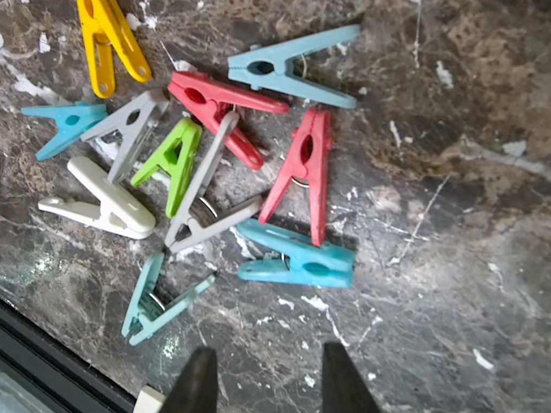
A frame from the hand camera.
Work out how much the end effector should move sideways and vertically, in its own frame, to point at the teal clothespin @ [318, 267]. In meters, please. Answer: 0.022 right, 0.027 down
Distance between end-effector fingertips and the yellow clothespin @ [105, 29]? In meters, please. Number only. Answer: 0.155
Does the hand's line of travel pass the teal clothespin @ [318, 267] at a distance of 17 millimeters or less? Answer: No
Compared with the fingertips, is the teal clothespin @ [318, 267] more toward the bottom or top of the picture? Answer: Top
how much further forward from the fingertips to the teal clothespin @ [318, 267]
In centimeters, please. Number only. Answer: 6.4
